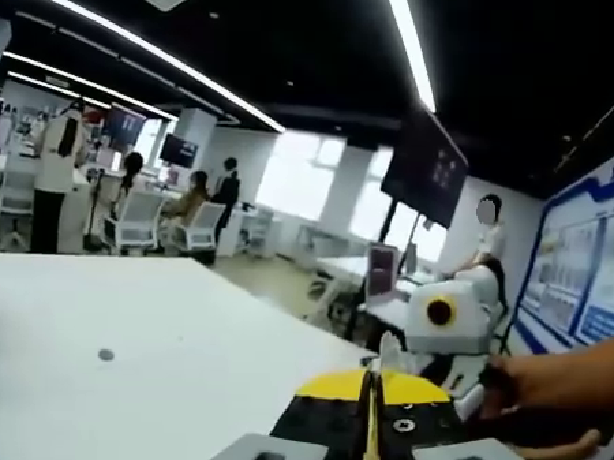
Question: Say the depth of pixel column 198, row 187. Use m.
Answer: Approximately 3.104 m.

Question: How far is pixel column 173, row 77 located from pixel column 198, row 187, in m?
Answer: Approximately 2.899 m.

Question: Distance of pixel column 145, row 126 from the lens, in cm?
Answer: Approximately 557.5 cm.

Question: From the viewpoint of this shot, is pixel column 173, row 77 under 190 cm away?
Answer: Nope.

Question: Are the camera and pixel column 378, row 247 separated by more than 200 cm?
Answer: Nope.

